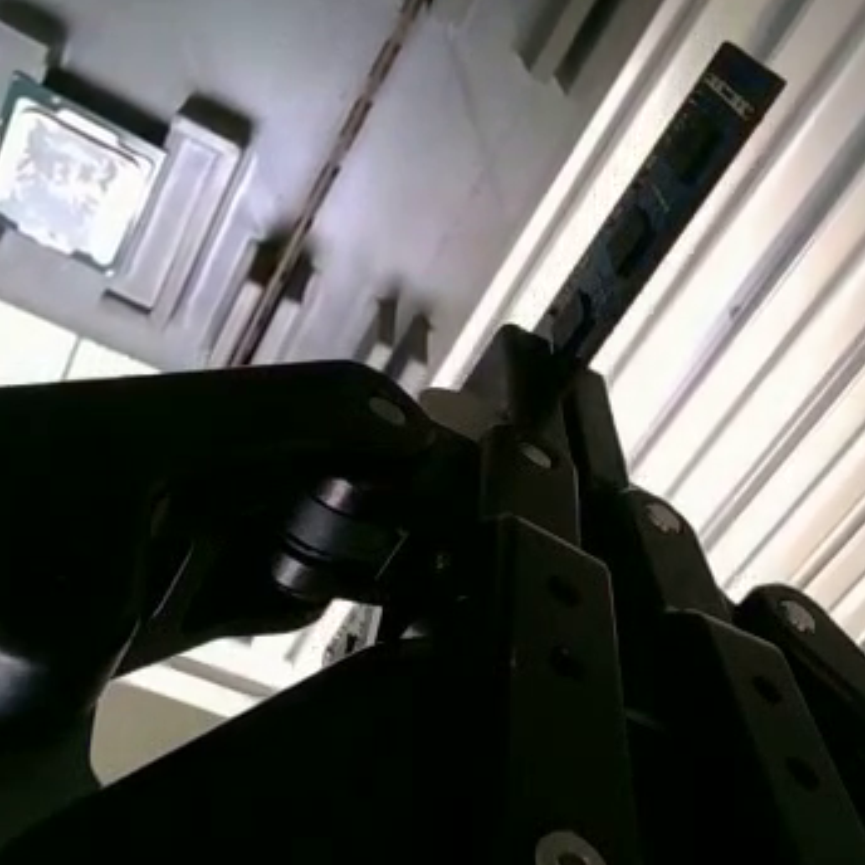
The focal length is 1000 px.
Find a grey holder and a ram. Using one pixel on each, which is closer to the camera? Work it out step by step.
Grey holder: pixel (197, 204), depth ≈ 24.5 cm
Ram: pixel (665, 204), depth ≈ 13.7 cm
Comparison: 13.7 < 24.5
Closer to the camera: ram
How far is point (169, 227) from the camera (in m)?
0.247
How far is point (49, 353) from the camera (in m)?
0.281
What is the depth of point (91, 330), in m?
0.271
